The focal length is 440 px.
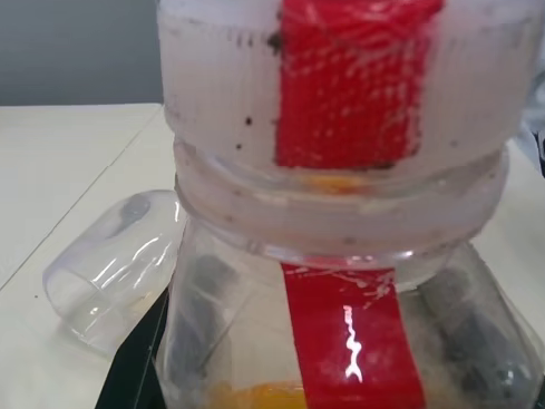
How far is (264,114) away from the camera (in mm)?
67

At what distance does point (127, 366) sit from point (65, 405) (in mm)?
182

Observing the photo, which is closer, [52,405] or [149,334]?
[149,334]

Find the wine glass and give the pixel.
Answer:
(117, 269)

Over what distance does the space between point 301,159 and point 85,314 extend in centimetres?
19.9

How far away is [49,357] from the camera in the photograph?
23.7cm

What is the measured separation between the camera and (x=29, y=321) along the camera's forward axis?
0.261m

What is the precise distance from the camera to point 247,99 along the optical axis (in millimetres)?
67

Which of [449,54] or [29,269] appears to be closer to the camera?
[449,54]

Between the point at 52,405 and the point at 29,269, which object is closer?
the point at 52,405

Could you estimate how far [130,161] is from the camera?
0.457 metres

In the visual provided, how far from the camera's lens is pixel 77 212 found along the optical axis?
37.2 centimetres

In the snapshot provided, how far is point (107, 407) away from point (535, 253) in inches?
12.15

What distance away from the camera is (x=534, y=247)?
298mm

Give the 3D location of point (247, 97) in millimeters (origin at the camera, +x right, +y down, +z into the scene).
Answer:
(-4, -16, 67)

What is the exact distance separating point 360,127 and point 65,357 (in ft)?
0.770

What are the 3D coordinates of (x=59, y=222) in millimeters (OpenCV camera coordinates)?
(-178, 15, 362)

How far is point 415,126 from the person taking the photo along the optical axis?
0.212ft
